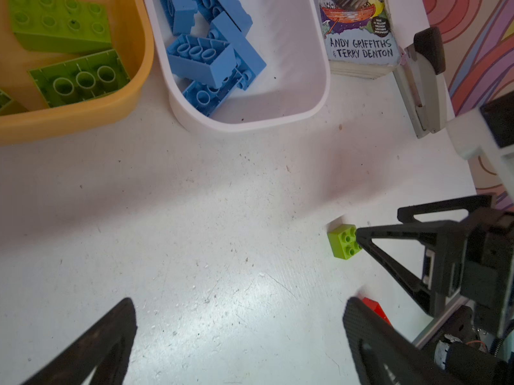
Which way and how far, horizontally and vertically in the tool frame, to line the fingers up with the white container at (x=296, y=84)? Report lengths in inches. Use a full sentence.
To line the gripper up with the white container at (x=296, y=84) in its own frame, it should move 2.7 inches to the right and 3.1 inches up.
